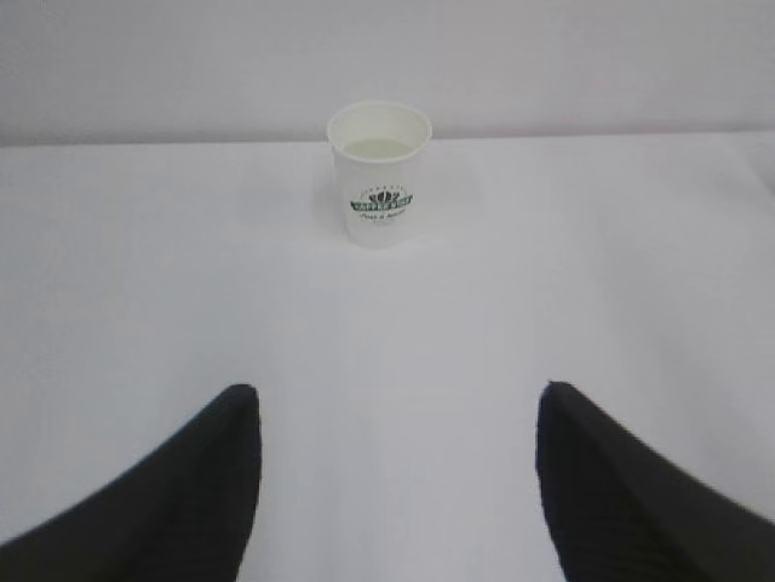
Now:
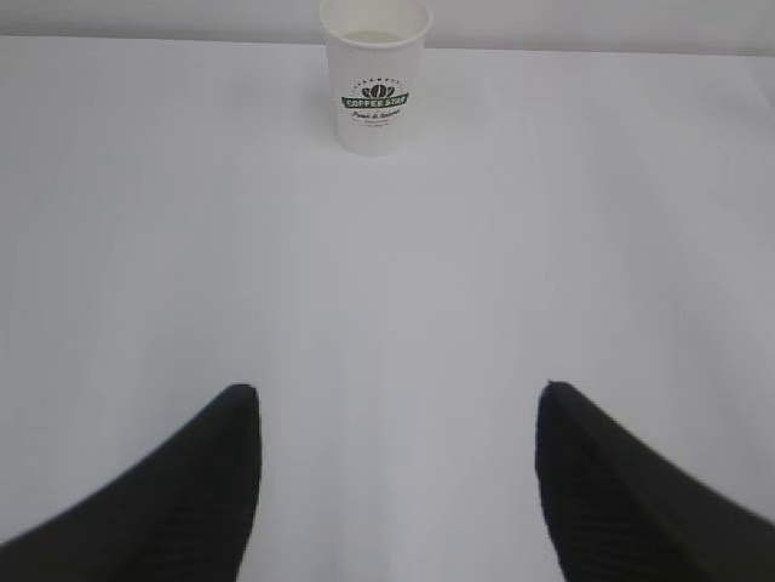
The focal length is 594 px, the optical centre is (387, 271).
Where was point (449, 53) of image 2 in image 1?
[450, 143]
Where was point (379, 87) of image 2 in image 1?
[385, 194]
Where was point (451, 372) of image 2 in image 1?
[463, 474]
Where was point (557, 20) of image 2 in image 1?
[551, 107]
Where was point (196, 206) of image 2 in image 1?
[215, 310]
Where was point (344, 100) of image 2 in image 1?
[352, 204]
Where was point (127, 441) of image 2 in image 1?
hidden
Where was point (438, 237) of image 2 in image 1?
[446, 331]
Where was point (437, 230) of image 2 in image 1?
[445, 325]
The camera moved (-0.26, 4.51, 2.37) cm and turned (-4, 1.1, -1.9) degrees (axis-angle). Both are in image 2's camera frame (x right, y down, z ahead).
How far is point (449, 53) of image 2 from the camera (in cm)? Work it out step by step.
Same point in image 1: (450, 143)
Lens distortion: small
Without the rotation = (450, 143) rotated by (4, -1.1, 1.9) degrees = (444, 101)
Parallax in y = 101 - 53 = 48 px
Pixels from centre = 101 - 271 = -170 px
Depth = (focal length · move down - pixels from centre · move ahead) / parallax = (594 · 4.51 - (-170) · 2.37) / 48 = (2678.94 - (-402.9)) / 48 = 3081.84 / 48 = 64.2 cm
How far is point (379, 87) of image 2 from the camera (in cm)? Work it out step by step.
Same point in image 1: (385, 194)
Lens distortion: small
Without the rotation = (385, 194) rotated by (4, -1.1, 1.9) degrees = (377, 151)
Parallax in y = 151 - 87 = 64 px
Pixels from centre = 151 - 271 = -120 px
Depth = (focal length · move down - pixels from centre · move ahead) / parallax = (594 · 4.51 - (-120) · 2.37) / 64 = (2678.94 - (-284.4)) / 64 = 2963.34 / 64 = 46.3 cm
